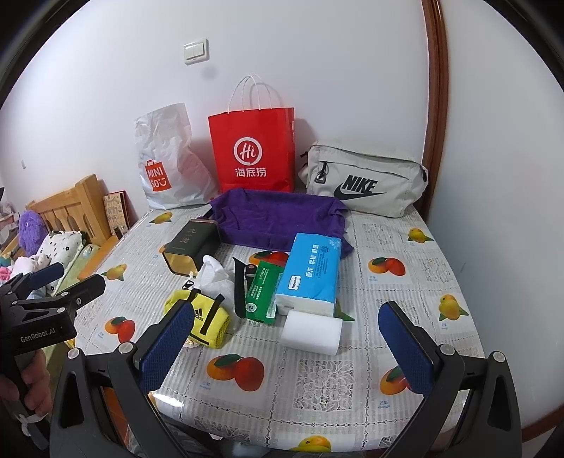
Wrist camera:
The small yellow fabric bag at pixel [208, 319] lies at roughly 0.300 metres from the camera.
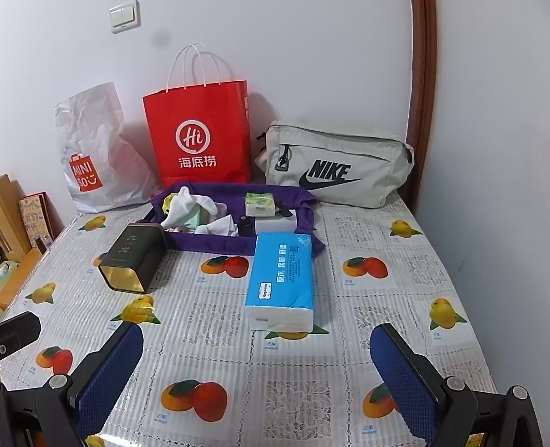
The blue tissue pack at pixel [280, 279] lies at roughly 0.354 metres from the camera.
